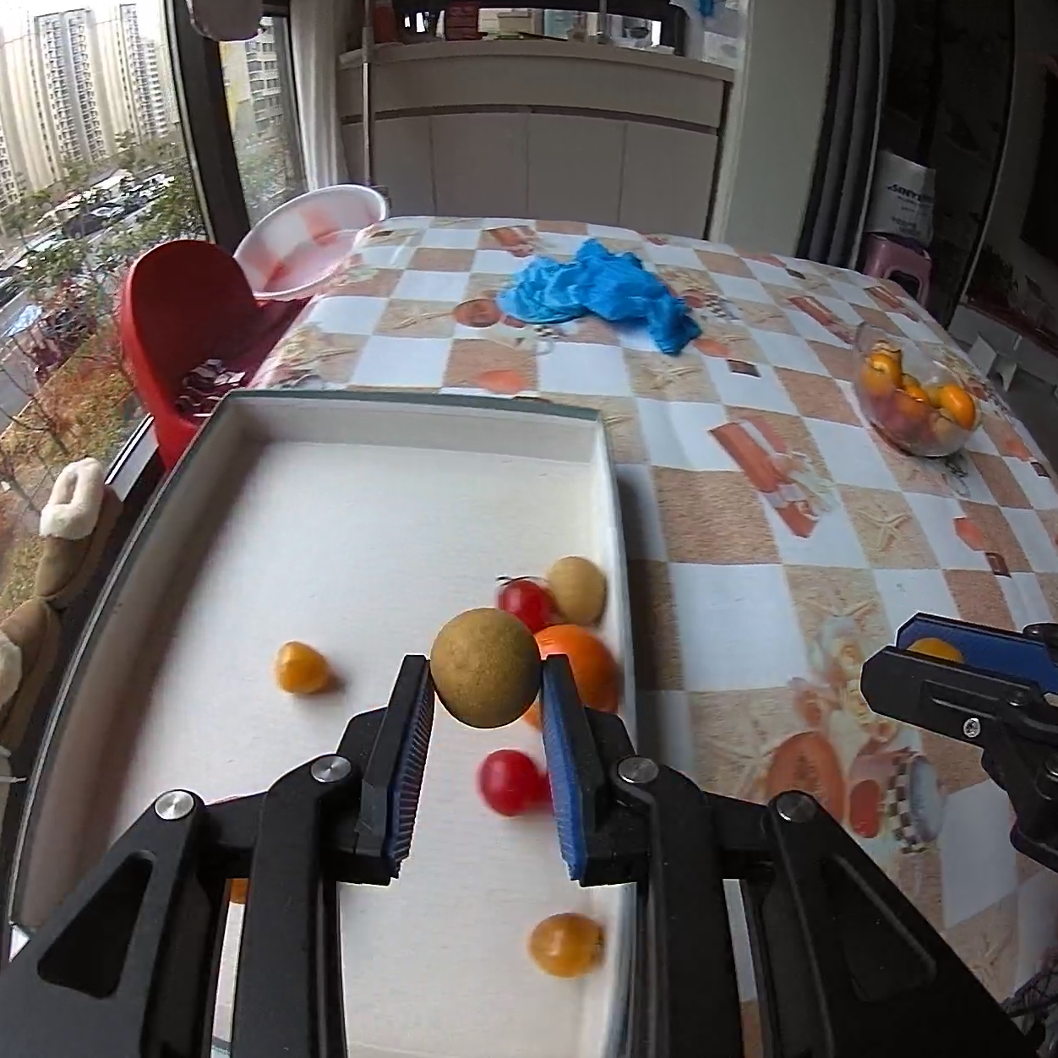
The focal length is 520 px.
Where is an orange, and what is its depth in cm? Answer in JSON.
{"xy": [591, 662], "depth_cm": 16.4}
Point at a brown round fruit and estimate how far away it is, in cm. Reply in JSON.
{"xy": [483, 655], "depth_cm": 10.9}
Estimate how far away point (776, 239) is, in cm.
121.9
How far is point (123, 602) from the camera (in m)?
0.183
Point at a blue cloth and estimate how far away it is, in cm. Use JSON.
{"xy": [610, 285], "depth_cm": 36.6}
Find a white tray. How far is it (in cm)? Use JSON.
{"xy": [343, 521], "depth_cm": 24.5}
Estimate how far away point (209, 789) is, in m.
0.160
